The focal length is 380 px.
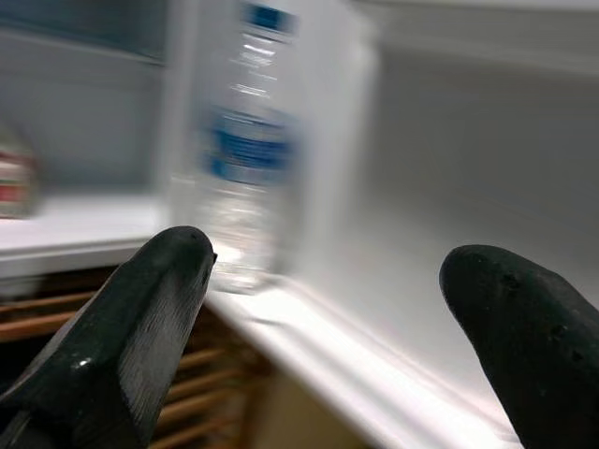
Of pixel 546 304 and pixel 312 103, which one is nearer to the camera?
pixel 546 304

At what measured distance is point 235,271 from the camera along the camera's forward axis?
0.32 m

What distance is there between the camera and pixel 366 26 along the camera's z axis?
26.0cm

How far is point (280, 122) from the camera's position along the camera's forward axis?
0.28 metres

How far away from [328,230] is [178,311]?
238 millimetres

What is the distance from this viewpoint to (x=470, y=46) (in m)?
0.22

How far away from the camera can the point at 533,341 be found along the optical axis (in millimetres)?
67

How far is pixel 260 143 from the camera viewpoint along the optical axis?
271 mm

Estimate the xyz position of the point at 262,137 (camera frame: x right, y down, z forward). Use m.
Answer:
(-0.025, -0.059, 0.270)

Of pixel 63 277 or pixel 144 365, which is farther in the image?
pixel 63 277

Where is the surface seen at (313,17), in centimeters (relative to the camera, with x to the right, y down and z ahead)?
(1.2, -15.2, 28.1)

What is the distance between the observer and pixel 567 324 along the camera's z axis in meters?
0.06

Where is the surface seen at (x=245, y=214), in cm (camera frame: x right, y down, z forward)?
(-4.0, -0.4, 29.5)

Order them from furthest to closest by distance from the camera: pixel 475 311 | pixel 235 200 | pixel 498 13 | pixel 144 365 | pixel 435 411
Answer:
pixel 235 200
pixel 435 411
pixel 498 13
pixel 475 311
pixel 144 365

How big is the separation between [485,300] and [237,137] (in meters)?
0.22

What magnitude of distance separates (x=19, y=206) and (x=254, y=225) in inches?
11.39

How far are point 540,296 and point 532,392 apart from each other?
1.8 centimetres

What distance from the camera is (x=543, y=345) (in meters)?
0.07

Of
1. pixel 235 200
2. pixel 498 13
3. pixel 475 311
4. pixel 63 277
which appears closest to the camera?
pixel 475 311

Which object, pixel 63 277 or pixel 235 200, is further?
pixel 63 277

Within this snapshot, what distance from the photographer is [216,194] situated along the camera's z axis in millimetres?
282

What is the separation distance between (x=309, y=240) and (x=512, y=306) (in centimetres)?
25.5

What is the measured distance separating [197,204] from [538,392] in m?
0.26
